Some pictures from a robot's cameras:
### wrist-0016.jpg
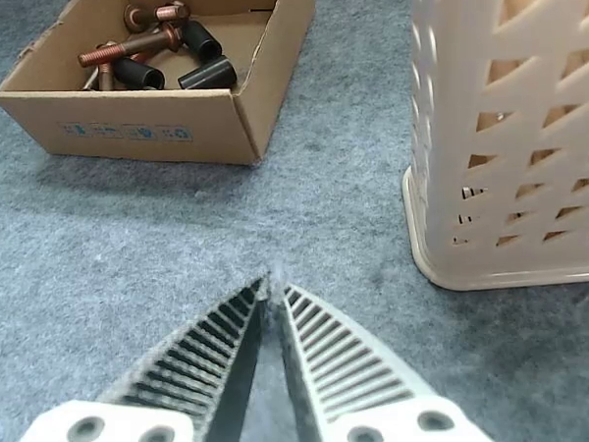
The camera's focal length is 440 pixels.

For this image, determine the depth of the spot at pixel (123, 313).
Approx. 0.211 m
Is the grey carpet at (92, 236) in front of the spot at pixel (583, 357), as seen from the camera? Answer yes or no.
No
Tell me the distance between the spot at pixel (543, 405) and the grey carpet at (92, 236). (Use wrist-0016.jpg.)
Approx. 0.222 m
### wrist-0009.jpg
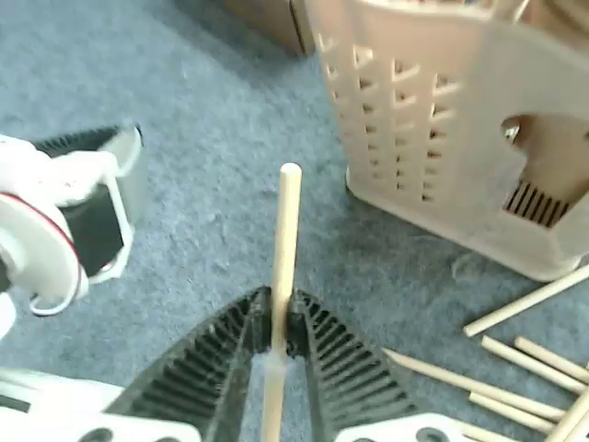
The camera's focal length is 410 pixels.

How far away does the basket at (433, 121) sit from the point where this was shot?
Approx. 0.158 m
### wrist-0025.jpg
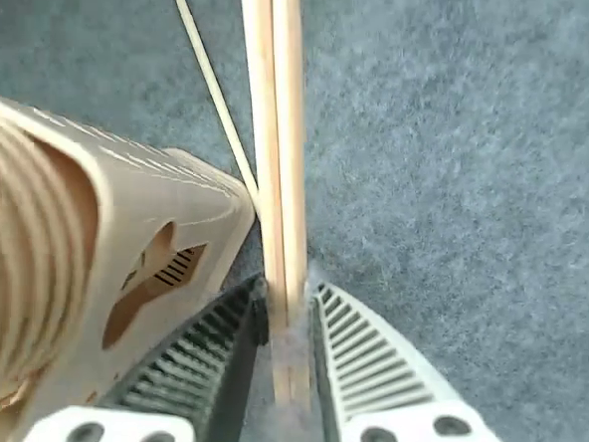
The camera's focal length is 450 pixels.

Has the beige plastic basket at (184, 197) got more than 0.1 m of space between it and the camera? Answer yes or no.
Yes
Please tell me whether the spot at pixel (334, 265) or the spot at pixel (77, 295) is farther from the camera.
The spot at pixel (334, 265)
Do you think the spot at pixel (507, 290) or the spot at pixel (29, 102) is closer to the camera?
The spot at pixel (507, 290)
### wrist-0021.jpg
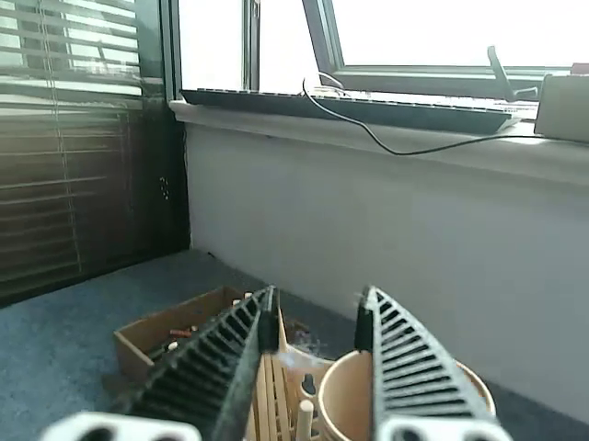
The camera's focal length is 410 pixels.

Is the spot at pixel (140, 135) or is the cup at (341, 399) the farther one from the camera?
The spot at pixel (140, 135)
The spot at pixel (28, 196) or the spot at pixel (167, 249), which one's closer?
The spot at pixel (28, 196)
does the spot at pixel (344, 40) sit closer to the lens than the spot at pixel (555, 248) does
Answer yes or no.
No
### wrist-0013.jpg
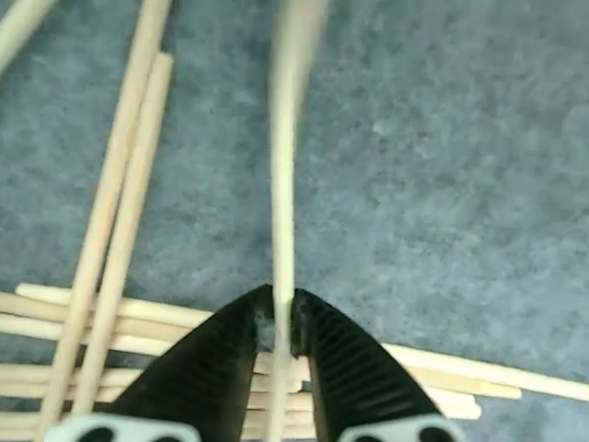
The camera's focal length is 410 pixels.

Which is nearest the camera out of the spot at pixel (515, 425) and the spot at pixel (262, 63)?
The spot at pixel (262, 63)
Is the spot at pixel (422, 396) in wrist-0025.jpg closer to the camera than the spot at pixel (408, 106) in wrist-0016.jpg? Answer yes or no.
Yes
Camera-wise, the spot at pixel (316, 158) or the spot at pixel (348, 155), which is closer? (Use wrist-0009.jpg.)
The spot at pixel (348, 155)
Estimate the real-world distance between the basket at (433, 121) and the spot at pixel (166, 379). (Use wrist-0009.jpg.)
Approx. 0.127 m
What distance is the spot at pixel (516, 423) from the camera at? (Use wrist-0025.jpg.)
Approx. 0.243 m
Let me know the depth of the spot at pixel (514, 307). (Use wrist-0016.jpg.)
Approx. 0.178 m
